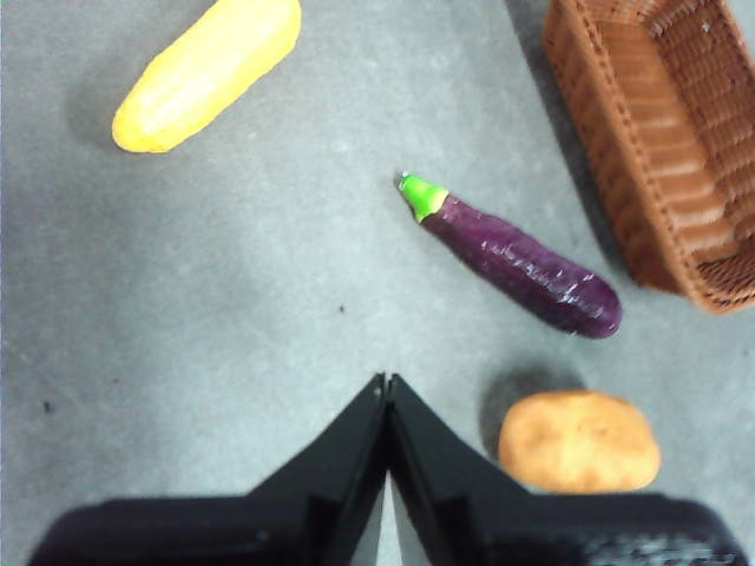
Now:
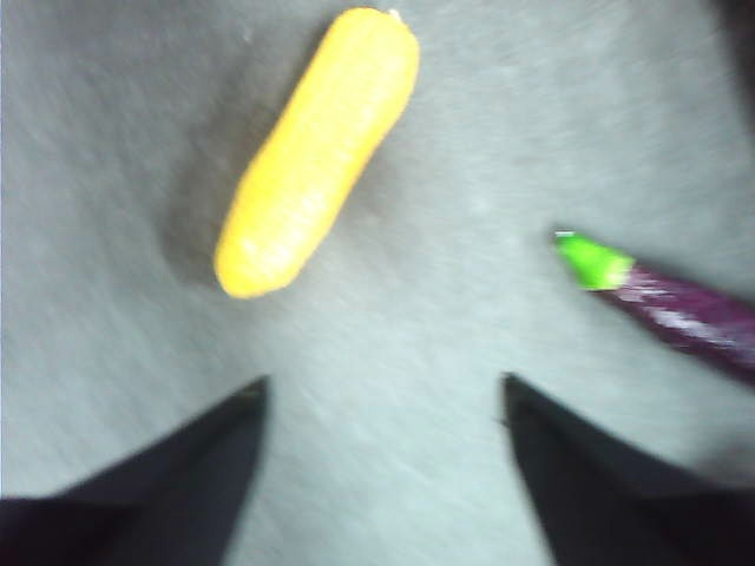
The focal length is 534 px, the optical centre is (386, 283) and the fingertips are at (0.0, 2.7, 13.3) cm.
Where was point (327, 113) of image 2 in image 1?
[226, 26]
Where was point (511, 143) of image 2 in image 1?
[370, 111]
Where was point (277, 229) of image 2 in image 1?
[172, 94]
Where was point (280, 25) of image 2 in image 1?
out of view
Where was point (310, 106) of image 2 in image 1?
[214, 19]
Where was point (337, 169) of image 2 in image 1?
[230, 65]
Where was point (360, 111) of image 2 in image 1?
[255, 28]
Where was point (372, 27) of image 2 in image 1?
out of view
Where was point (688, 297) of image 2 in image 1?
[489, 222]
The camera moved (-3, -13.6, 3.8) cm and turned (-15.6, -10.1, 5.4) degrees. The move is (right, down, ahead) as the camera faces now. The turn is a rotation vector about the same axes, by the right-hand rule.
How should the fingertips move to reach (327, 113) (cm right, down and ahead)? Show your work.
In image 1: (226, 26)
Lens distortion: small
With the camera's turn undone = (226, 26) rotated by (15.6, 10.1, -5.4) degrees = (271, -152)
Parallax in y = -152 - 113 = -265 px
Pixels from centre = -152 - 283 = -435 px
Depth = (focal length * move down - pixels from centre * move ahead) / parallax = (534 * (-13.6) - (-435) * 3.8) / (-265) = (-7262.4 - (-1653)) / (-265) = -5609.4 / (-265) = 21.2 cm
Right of the camera = (x - centre x) * depth / focal length = (327 - 386) * 21.2 / 534 = -2.3 cm
Down from the camera = (y - centre y) * depth / focal length = (113 - 283) * 21.2 / 534 = -6.7 cm
From the fingertips = (right, down, depth) - fingertips = (-2.3, -6.7, 21.2) - (0.0, 2.7, 13.3) = (-2.3, -9.4, 7.9) cm
Between the fingers? no
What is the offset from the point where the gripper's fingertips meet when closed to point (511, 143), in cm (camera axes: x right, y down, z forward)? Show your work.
In image 1: (370, 111)
Lens distortion: small
With the camera's turn undone = (370, 111) rotated by (15.6, 10.1, -5.4) degrees = (443, -74)
Parallax in y = -74 - 143 = -217 px
Pixels from centre = -74 - 283 = -357 px
Depth = (focal length * move down - pixels from centre * move ahead) / parallax = (534 * (-13.6) - (-357) * 3.8) / (-217) = (-7262.4 - (-1356.6)) / (-217) = -5905.8 / (-217) = 27.2 cm
Right of the camera = (x - centre x) * depth / focal length = (511 - 386) * 27.2 / 534 = 6.4 cm
Down from the camera = (y - centre y) * depth / focal length = (143 - 283) * 27.2 / 534 = -7.1 cm
From the fingertips = (right, down, depth) - fingertips = (6.4, -7.1, 27.2) - (0.0, 2.7, 13.3) = (6.4, -9.8, 13.9) cm
Between the fingers? no
